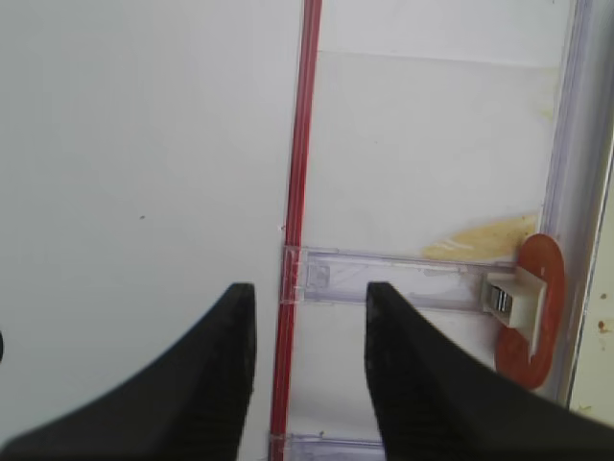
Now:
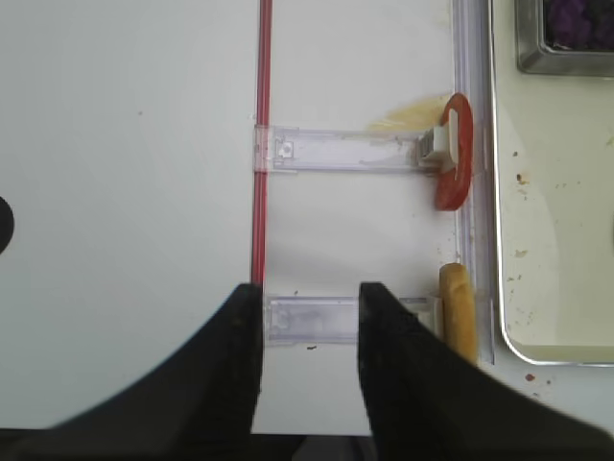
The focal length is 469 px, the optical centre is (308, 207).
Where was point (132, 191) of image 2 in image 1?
[136, 316]
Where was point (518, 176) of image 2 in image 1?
[601, 323]
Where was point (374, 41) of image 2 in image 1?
[446, 138]
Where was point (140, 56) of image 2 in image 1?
[137, 145]
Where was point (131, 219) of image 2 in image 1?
[136, 347]
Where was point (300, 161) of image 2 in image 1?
[337, 290]
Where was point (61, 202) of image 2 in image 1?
[54, 324]
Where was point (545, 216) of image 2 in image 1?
out of view
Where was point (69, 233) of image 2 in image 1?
[66, 360]
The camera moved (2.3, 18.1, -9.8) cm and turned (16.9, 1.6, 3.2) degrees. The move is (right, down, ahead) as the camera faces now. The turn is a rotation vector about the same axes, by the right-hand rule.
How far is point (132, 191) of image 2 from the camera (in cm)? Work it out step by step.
Same point in image 1: (136, 316)
Lens distortion: small
With the camera's turn undone = (136, 316) rotated by (-16.9, -1.6, -3.2) degrees = (109, 492)
Parallax in y = 492 - 191 = 301 px
Pixels from centre = 492 - 207 = 285 px
Depth = (focal length * move down - pixels from centre * move ahead) / parallax = (469 * 18.1 - 285 * (-9.8)) / 301 = (8488.9 - (-2793)) / 301 = 11281.9 / 301 = 37.5 cm
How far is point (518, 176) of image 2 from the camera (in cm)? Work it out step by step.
Same point in image 1: (601, 323)
Lens distortion: small
With the camera's turn undone = (601, 323) rotated by (-16.9, -1.6, -3.2) degrees = (628, 463)
Parallax in y = 463 - 176 = 287 px
Pixels from centre = 463 - 207 = 256 px
Depth = (focal length * move down - pixels from centre * move ahead) / parallax = (469 * 18.1 - 256 * (-9.8)) / 287 = (8488.9 - (-2508.8)) / 287 = 10997.7 / 287 = 38.3 cm
